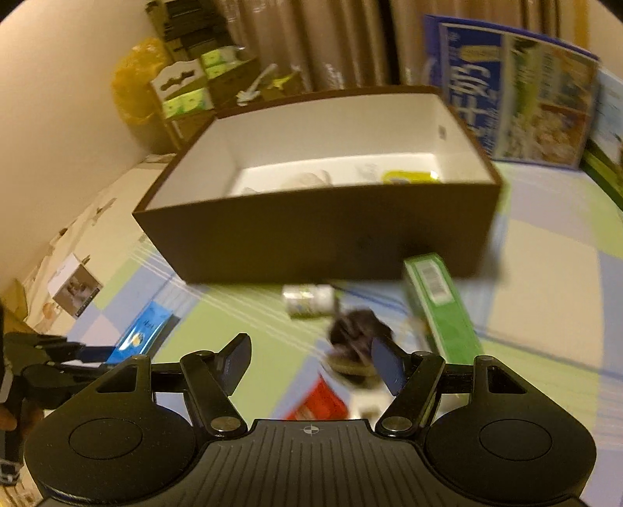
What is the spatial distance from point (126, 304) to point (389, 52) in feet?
4.988

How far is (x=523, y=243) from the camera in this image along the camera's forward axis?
0.914 ft

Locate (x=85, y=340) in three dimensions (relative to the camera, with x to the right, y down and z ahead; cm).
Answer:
(-31.7, 9.8, 31.1)

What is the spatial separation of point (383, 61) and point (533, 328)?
142.2cm

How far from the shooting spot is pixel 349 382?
0.228 meters

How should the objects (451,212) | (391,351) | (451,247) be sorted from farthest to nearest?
(451,247) → (451,212) → (391,351)

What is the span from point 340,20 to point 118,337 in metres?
1.621

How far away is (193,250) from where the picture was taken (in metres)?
0.287

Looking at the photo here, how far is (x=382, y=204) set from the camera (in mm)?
212

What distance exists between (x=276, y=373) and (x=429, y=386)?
19.9 centimetres

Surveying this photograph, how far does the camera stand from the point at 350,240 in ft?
0.813

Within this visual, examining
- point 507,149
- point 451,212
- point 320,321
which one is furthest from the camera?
point 507,149

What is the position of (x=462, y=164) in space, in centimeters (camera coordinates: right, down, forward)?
(16.7, -11.6, 27.5)

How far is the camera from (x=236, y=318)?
0.979 ft

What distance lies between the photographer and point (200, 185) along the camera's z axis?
1.238 feet

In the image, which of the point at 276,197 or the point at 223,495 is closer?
the point at 223,495

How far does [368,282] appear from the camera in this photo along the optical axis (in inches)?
11.58

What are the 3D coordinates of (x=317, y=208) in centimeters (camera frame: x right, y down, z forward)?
(0.5, -4.8, 22.3)

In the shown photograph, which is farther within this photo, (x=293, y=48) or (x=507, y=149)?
(x=293, y=48)

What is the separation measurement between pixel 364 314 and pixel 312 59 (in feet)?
5.529

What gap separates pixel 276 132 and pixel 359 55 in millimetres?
1188

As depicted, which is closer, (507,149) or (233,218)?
(233,218)

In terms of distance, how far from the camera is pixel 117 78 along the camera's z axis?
1002 mm
